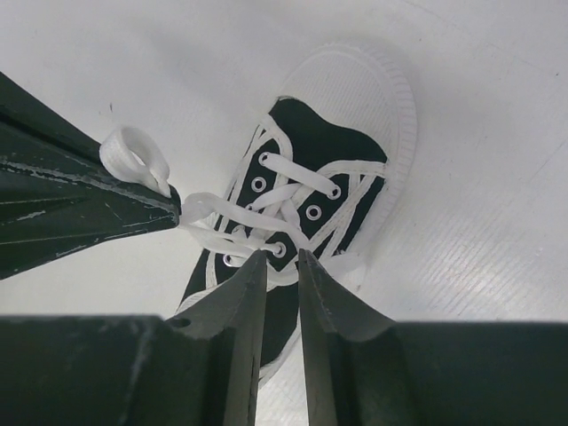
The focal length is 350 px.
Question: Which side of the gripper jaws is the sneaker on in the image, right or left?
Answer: right

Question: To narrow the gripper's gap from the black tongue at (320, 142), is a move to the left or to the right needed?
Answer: right

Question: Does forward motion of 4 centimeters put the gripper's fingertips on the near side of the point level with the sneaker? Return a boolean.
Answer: True

